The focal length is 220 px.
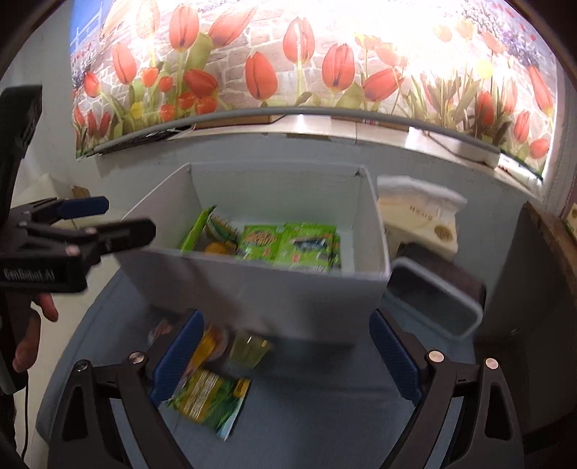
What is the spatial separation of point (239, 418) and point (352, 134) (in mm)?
498

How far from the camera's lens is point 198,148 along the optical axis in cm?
47.9

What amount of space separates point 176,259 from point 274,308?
0.097 metres

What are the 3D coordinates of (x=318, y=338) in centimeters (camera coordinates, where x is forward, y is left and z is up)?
(22.5, -3.7, -9.6)

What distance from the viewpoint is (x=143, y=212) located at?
9.88 inches

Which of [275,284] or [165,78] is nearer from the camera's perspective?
[275,284]

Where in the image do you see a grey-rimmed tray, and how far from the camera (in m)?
(436, 306), 0.210 m

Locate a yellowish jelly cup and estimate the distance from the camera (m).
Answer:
(250, 347), 0.203 m

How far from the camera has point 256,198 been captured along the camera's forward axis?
1.163 ft

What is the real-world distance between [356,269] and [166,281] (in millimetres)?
230

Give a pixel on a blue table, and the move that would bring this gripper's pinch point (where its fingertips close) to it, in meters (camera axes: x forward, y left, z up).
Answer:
(306,407), offset (0.049, -0.020, -0.119)

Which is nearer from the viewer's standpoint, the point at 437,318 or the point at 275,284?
the point at 275,284

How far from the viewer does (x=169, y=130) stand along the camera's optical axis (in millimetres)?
470

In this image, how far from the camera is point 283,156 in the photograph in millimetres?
439

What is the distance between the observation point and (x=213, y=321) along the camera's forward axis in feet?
0.822

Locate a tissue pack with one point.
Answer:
[418, 220]

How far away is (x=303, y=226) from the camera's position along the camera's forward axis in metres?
0.326

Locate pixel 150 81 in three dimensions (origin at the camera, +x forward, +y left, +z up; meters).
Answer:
(0.330, 0.310, 0.390)

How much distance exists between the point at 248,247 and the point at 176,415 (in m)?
0.244

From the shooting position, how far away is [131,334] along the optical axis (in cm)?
23.4

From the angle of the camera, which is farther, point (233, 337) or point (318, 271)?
point (233, 337)

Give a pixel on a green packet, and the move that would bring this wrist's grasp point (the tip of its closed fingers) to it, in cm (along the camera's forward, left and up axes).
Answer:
[209,400], offset (4.1, 7.4, -11.0)
